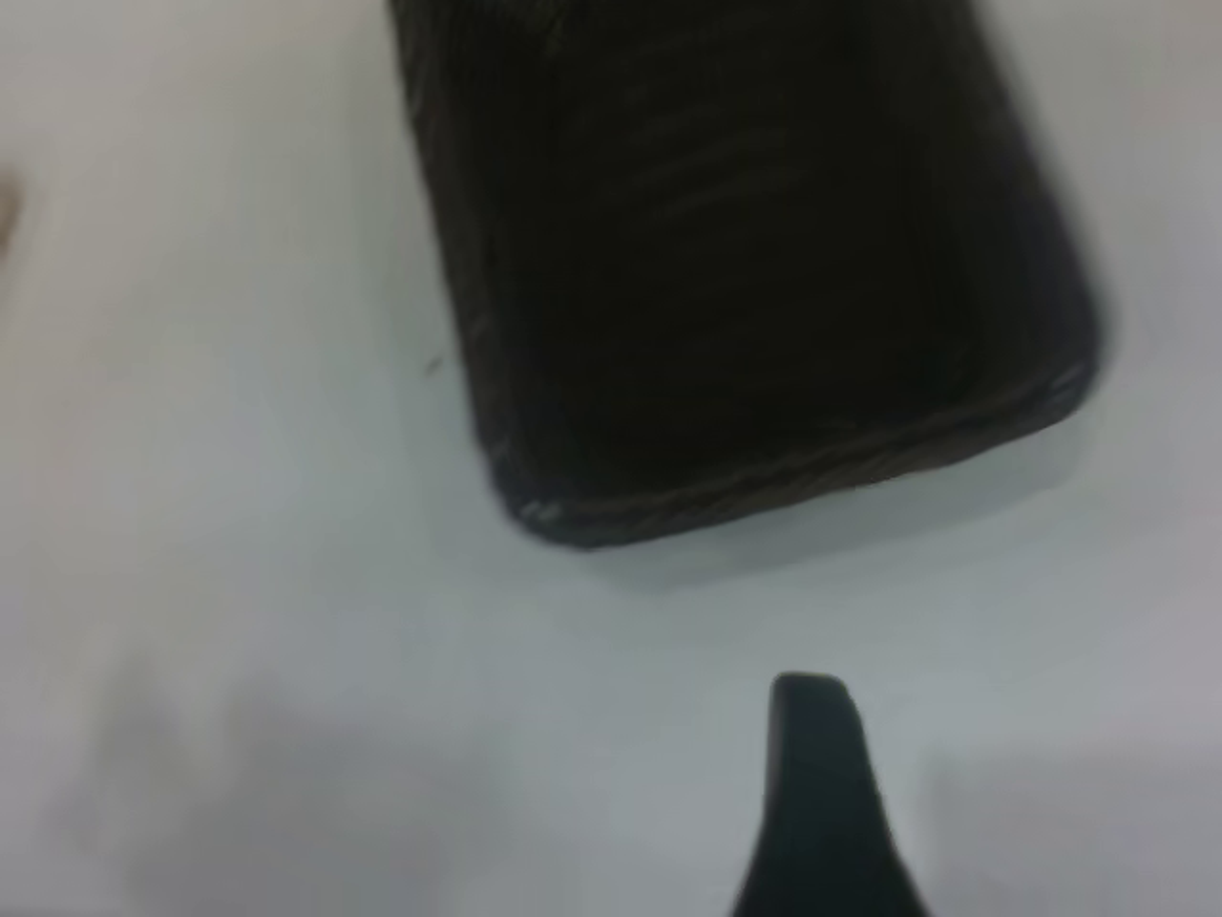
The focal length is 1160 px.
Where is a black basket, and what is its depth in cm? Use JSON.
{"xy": [745, 247], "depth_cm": 45.3}
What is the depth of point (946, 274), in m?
0.414
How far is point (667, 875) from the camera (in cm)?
41.6
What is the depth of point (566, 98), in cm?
48.1
